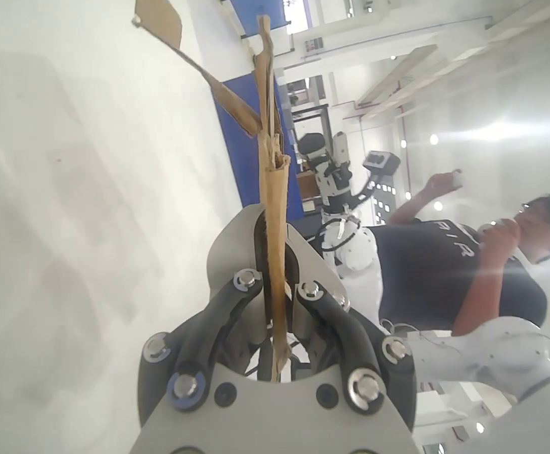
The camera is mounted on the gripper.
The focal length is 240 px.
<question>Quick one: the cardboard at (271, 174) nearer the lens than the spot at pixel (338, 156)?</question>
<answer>yes</answer>
